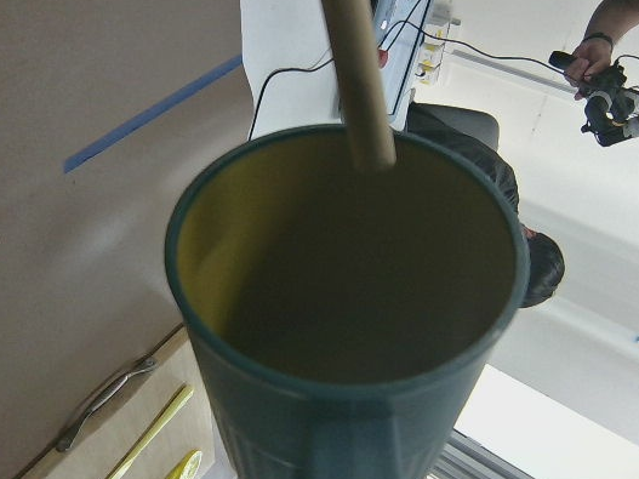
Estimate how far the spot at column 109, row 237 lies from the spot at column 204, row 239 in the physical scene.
~346 millimetres

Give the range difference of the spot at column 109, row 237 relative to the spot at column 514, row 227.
~331 millimetres

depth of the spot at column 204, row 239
~132 millimetres

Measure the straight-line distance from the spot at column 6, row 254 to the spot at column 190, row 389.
~332 millimetres

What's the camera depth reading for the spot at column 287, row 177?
~141 millimetres

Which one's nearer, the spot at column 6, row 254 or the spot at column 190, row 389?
The spot at column 6, row 254

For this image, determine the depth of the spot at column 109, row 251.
~456 millimetres

